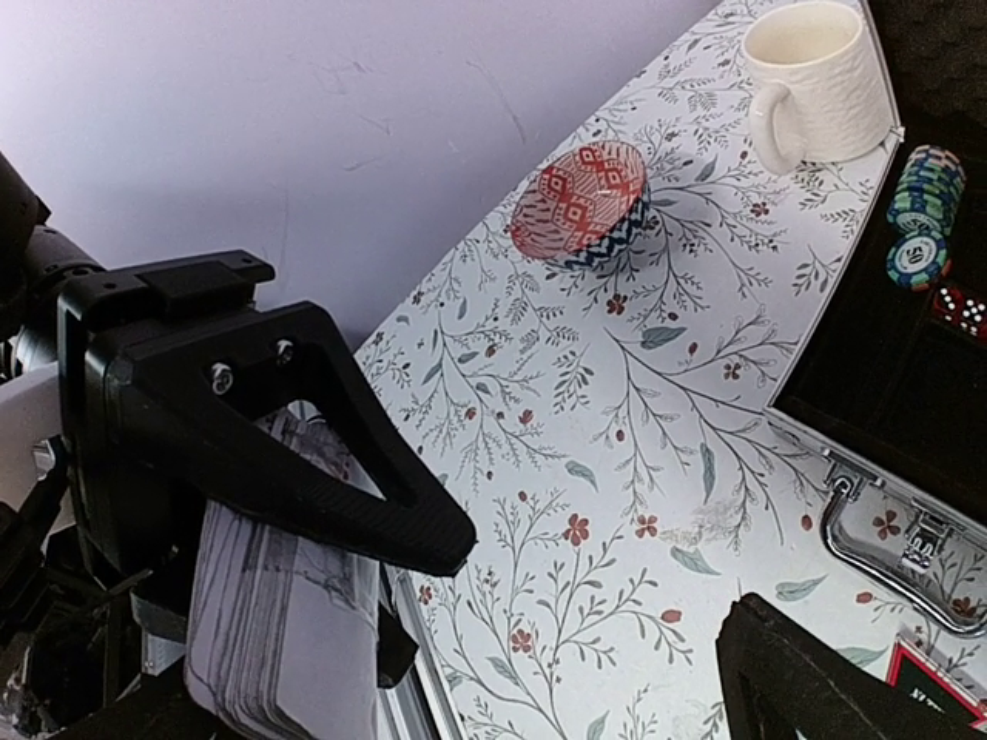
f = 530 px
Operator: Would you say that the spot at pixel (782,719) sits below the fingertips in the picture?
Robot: Yes.
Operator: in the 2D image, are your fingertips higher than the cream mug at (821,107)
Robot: No.
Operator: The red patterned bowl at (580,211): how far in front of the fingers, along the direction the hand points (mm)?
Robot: Close to 378 millimeters.
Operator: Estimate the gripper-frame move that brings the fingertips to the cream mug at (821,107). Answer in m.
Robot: Move 0.208 meters right, 0.125 meters up and 0.246 meters forward.
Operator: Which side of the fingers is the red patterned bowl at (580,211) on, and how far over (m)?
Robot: 0.071 meters right or so.
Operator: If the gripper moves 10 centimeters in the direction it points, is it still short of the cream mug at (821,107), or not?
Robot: Yes.
